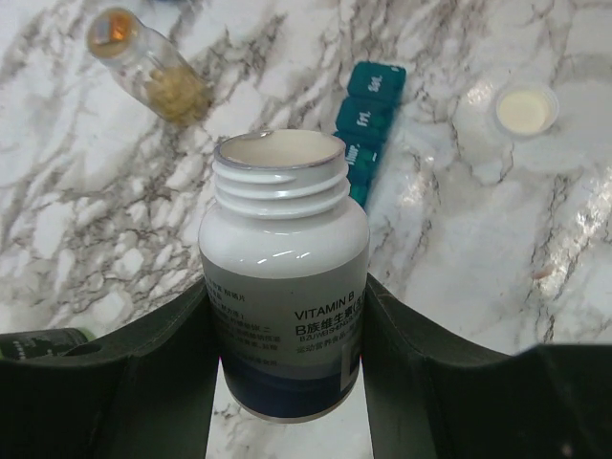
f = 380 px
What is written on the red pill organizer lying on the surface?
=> The pill organizer is teal rather than red, and its compartments are marked with abbreviated days such as Sat. and Fri.
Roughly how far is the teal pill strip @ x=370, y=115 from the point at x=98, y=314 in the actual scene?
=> 0.282m
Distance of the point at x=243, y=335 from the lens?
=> 0.104m
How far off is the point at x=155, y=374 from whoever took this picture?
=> 0.077m
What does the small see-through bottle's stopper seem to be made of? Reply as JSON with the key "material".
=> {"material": "cork"}
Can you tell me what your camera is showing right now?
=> An open white bottle with a Vitamin B label sits between two dark gripper fingers, above a marble-patterned surface with a teal pill organizer, a small corked bottle, a round white cap-like object and part of a dark green item.
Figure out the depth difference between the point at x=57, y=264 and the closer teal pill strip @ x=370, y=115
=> 0.072m
